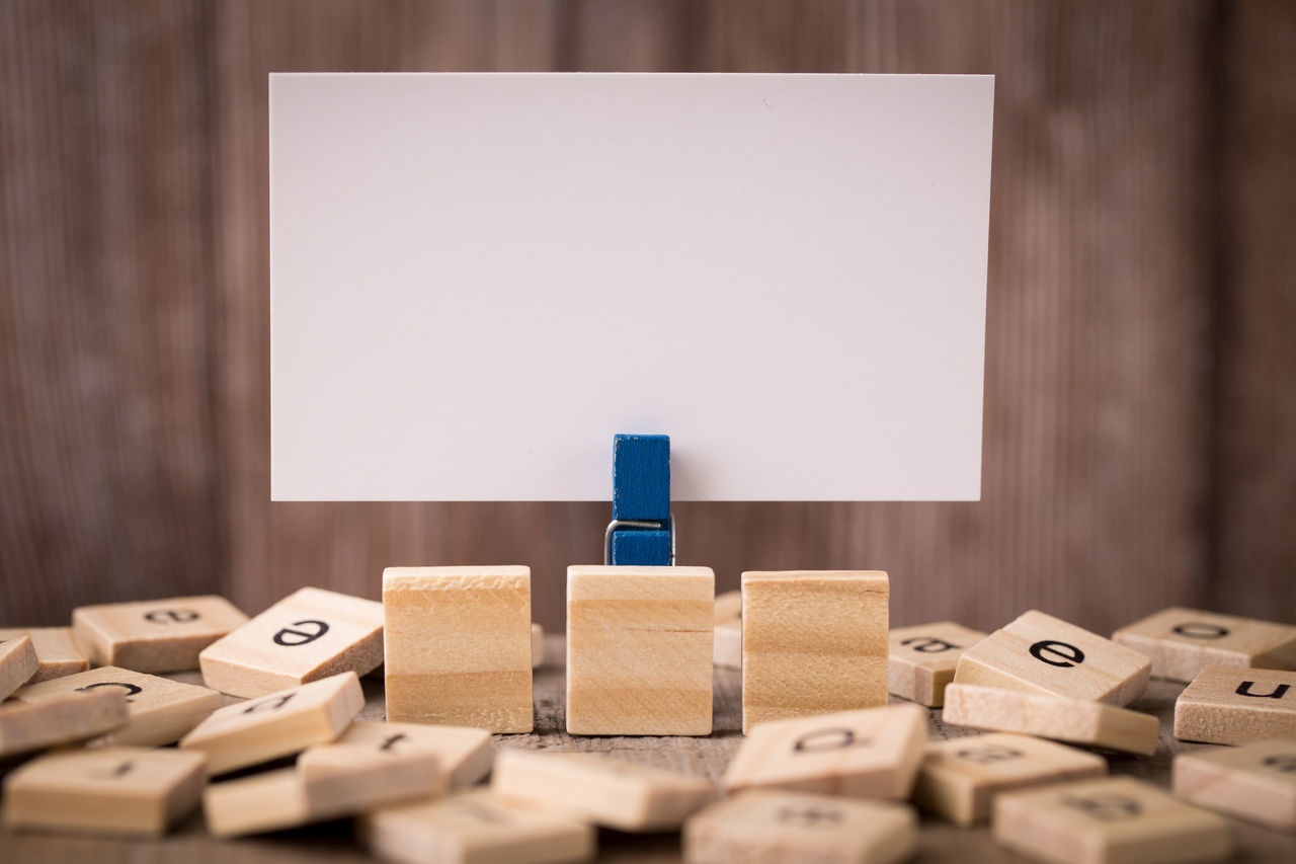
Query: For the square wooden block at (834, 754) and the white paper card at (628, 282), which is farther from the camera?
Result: white paper card
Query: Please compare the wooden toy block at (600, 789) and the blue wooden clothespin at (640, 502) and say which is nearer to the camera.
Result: wooden toy block
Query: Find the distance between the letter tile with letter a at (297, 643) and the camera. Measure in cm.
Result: 19.6
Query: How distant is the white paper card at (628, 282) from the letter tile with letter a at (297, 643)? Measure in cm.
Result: 6.3
